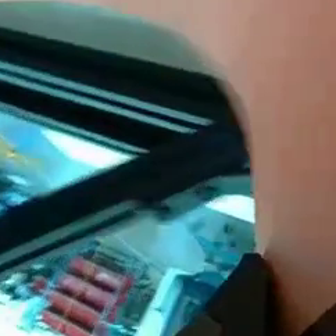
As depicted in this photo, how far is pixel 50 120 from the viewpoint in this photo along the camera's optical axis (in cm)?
27.9

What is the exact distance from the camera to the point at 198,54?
18.8cm

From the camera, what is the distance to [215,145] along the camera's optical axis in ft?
0.62

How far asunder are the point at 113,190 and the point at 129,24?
7.1 centimetres

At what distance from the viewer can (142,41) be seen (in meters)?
0.20

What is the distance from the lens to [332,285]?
0.270ft

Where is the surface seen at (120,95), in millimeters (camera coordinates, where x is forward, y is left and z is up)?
(221, 22, 34)

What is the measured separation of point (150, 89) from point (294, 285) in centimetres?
15.1

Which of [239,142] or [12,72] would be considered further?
[12,72]

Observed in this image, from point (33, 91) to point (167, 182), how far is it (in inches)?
4.80

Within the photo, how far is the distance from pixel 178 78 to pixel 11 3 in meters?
0.09

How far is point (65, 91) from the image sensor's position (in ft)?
0.81

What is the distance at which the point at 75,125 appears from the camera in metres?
0.27

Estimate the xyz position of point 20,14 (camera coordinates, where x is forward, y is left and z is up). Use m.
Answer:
(0.243, 0.073, 0.077)

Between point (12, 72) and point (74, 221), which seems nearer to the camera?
point (74, 221)

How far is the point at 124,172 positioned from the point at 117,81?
5.7cm

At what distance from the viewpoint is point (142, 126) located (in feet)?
0.77

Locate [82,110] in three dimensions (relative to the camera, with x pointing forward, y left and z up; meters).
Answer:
(0.255, 0.045, 0.031)

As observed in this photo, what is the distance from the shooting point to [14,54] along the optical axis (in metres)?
0.26

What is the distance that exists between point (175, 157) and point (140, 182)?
0.02 metres
